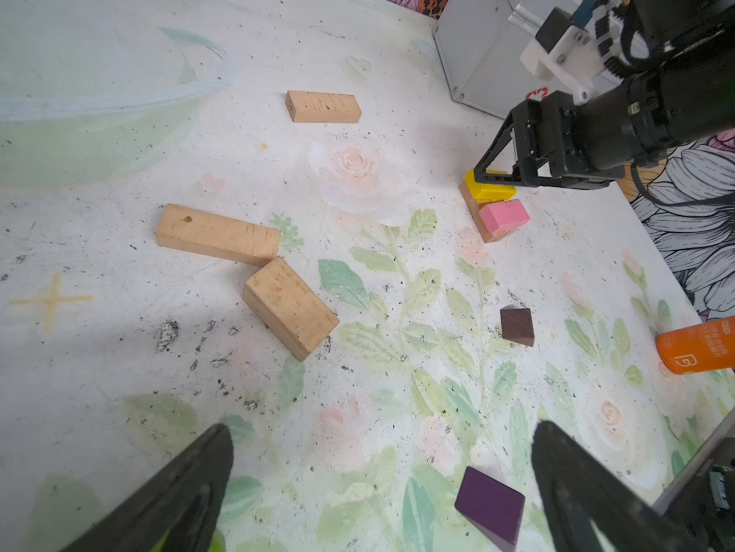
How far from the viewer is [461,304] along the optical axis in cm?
30.1

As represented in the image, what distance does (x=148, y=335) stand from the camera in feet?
0.644

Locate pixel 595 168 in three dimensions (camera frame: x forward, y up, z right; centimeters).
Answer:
(25.4, 8.7, 19.7)

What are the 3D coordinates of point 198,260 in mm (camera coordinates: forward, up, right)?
(224, 11, -117)

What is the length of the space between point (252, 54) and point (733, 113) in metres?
0.396

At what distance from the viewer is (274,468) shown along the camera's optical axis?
7.65 inches

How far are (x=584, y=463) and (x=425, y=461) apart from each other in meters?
0.177

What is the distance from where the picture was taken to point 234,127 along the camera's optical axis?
0.914ft

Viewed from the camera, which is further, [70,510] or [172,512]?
[70,510]

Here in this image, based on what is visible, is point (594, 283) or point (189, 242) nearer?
point (189, 242)

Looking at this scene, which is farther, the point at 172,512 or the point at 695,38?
the point at 695,38

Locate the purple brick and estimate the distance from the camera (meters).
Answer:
(488, 507), 0.217 meters

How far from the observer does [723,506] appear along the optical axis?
312 mm

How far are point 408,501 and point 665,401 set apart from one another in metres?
0.374

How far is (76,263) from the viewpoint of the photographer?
0.197m

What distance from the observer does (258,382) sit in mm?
209

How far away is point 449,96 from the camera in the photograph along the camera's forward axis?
1.469 feet

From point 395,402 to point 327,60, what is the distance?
0.361 metres
